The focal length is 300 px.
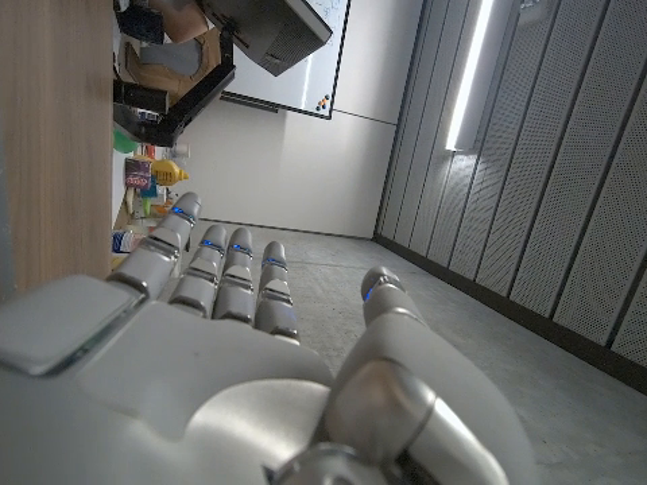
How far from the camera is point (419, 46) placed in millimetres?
2267

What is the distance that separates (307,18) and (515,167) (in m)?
1.363

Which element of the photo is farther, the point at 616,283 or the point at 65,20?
the point at 616,283

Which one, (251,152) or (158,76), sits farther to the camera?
(251,152)

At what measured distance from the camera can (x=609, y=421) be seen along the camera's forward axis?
2.887ft

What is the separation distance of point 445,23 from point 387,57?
38.8 cm

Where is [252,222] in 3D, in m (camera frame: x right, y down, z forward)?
(-0.548, -0.136, 2.234)

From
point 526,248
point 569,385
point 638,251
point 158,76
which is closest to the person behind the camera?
point 569,385

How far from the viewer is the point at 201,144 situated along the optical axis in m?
1.965

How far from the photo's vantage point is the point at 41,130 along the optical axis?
0.800ft

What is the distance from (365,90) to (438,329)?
1716 millimetres

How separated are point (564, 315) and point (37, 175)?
5.393 ft

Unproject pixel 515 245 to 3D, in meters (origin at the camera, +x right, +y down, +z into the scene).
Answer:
(0.898, 0.017, 1.508)

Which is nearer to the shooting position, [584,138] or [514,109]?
[584,138]

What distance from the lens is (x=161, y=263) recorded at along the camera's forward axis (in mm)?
99

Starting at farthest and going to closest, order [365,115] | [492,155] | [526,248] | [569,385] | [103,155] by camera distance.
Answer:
[365,115] > [492,155] > [526,248] > [569,385] > [103,155]

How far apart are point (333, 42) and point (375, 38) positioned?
44.1 cm

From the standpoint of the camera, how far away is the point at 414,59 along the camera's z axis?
7.573 feet

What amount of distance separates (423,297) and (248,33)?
1272mm

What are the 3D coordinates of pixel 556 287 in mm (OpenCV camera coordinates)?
(954, 176, 1334)

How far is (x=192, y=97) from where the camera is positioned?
28.39 inches

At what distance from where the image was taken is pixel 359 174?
7.885 ft

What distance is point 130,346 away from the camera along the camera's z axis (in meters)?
0.057
